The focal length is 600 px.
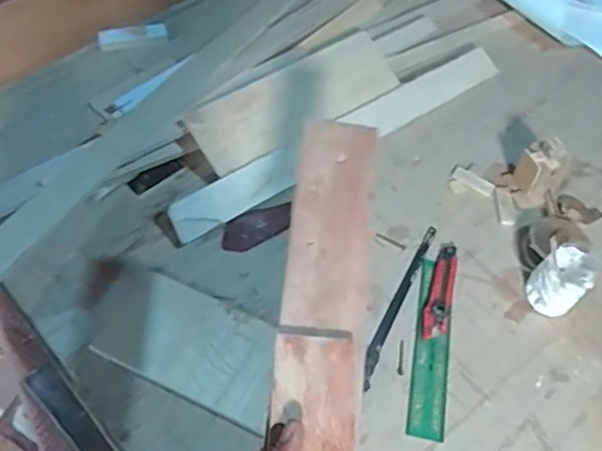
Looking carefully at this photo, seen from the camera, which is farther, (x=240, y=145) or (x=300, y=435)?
(x=240, y=145)

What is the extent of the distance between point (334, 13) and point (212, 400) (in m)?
0.748

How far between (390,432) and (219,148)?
0.479 m

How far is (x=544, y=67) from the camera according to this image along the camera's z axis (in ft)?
3.694

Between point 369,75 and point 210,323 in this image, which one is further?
point 369,75

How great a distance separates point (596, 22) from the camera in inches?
45.01

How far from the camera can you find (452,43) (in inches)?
44.40

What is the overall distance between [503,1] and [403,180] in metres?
0.534

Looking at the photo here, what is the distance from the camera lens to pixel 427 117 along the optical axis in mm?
1017

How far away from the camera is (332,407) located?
40.6cm

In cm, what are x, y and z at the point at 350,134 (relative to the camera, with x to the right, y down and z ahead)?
(4.2, -7.8, 51.5)

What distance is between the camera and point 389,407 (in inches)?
29.31

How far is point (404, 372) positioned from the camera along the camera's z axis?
30.43 inches

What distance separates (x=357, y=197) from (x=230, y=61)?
58.1 centimetres

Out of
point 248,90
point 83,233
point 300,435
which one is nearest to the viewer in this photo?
point 300,435

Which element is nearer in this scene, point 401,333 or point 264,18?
point 401,333

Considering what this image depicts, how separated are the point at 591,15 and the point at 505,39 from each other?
15.8cm

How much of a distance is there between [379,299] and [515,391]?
20.7 cm

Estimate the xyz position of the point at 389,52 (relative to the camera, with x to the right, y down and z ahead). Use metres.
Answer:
(0.156, -0.308, 1.065)

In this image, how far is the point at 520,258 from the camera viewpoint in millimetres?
884

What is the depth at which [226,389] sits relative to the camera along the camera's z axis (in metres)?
0.736

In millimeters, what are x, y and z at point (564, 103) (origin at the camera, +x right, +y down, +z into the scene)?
(469, -217, 1076)

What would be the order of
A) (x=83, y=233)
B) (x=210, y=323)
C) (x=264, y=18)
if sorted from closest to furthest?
(x=210, y=323)
(x=83, y=233)
(x=264, y=18)
